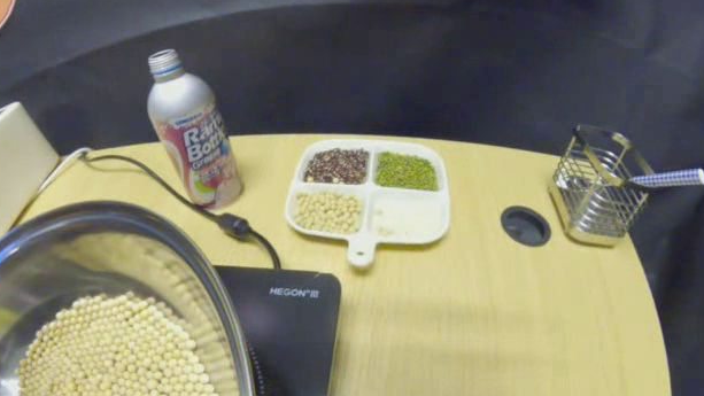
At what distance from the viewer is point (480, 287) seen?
29.1 cm

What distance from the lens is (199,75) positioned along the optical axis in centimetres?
54.4

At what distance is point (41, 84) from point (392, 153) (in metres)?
0.675

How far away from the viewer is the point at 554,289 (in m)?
0.287

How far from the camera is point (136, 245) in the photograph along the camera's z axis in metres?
0.179

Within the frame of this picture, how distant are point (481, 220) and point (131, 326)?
1.048ft

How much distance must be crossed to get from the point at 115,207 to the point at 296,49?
1.375 ft

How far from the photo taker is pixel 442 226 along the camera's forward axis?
0.326m

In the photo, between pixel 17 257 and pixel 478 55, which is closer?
pixel 17 257

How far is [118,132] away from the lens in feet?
2.021

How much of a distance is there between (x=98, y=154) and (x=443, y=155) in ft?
1.809

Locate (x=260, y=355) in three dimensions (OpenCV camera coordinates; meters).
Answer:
(-0.056, 0.109, 0.205)

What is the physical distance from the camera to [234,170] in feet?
1.254

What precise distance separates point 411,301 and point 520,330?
0.313 feet

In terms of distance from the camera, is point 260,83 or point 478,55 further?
point 260,83

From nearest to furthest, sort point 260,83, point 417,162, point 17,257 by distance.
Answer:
1. point 17,257
2. point 417,162
3. point 260,83

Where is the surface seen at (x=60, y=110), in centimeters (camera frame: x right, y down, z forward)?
(-55.8, -25.0, 56.1)

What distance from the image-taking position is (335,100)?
1.860ft

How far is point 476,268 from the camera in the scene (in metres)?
0.307

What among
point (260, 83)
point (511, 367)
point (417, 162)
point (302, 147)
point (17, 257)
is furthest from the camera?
point (260, 83)

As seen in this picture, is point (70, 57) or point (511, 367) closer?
point (511, 367)

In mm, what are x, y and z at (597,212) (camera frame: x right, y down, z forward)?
(235, -2, 298)

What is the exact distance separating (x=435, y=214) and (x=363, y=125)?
0.982 ft
